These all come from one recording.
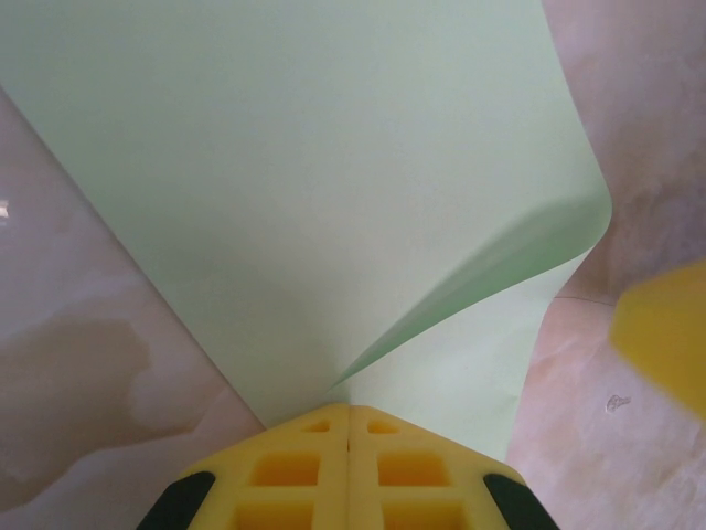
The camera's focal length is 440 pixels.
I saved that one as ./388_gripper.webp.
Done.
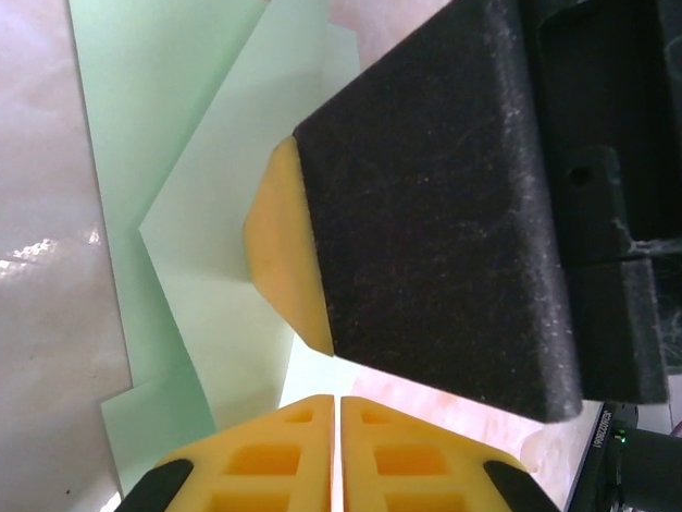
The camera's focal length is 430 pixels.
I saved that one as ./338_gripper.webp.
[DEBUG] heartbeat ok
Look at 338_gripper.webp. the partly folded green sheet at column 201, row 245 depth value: 108 millimetres
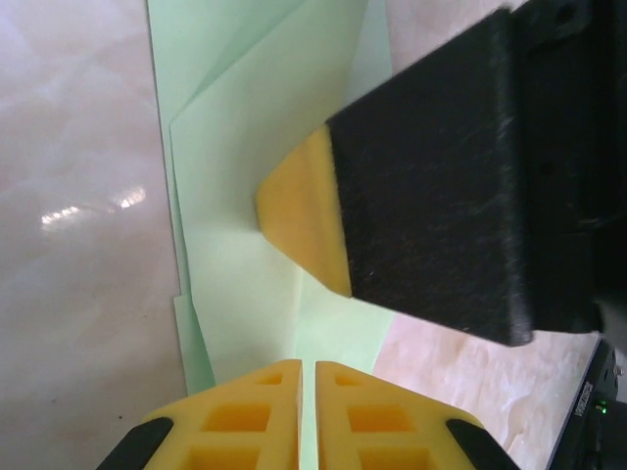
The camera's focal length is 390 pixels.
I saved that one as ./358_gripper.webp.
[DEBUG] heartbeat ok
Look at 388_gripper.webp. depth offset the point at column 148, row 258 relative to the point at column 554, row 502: -73 millimetres
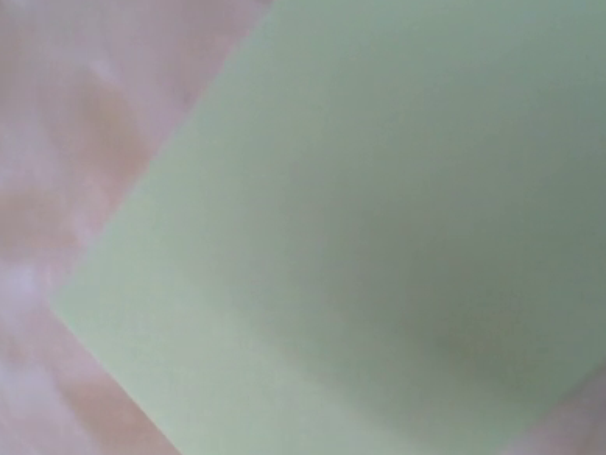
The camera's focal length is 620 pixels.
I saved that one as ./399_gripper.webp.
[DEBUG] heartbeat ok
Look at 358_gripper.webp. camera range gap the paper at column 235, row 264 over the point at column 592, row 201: 48 millimetres
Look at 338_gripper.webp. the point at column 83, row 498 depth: 87 millimetres
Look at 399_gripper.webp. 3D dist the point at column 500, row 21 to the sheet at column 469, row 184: 30 millimetres
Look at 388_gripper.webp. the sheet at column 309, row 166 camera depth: 77 millimetres
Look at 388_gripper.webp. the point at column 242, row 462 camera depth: 67 millimetres
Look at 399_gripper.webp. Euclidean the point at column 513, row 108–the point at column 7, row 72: 109 millimetres
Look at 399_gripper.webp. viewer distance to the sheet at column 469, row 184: 118 millimetres
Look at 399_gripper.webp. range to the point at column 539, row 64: 113 millimetres
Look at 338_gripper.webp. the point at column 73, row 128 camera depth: 88 millimetres
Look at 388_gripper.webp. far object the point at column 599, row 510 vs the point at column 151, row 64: The point at column 599, row 510
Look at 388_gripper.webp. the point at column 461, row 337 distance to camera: 105 millimetres
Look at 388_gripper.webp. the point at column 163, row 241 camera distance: 70 millimetres
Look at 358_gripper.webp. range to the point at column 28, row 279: 75 millimetres
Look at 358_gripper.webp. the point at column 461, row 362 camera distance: 194 millimetres
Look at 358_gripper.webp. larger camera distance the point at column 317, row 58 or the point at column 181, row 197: The point at column 317, row 58
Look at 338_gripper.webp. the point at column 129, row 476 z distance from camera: 93 millimetres
